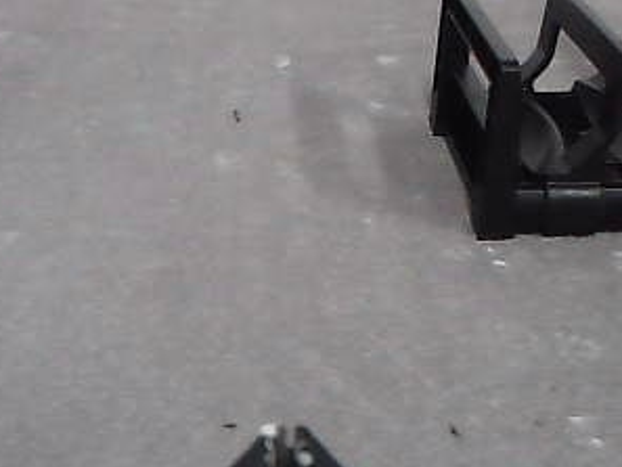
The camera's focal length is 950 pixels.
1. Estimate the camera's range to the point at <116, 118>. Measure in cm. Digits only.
51.0
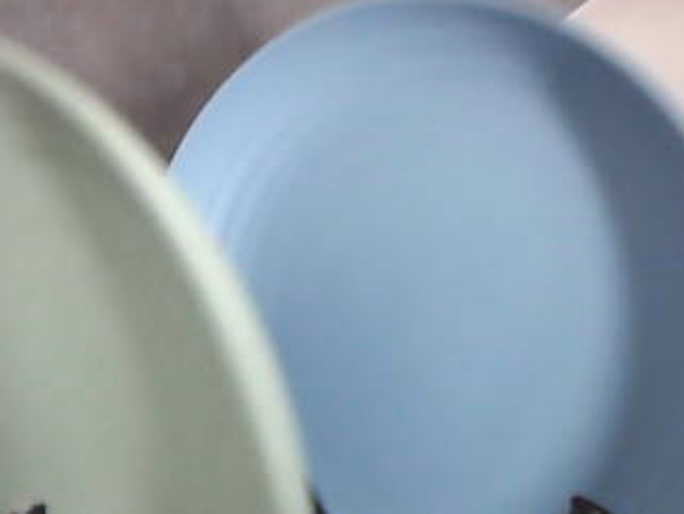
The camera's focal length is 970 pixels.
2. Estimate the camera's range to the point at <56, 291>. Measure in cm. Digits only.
21.7
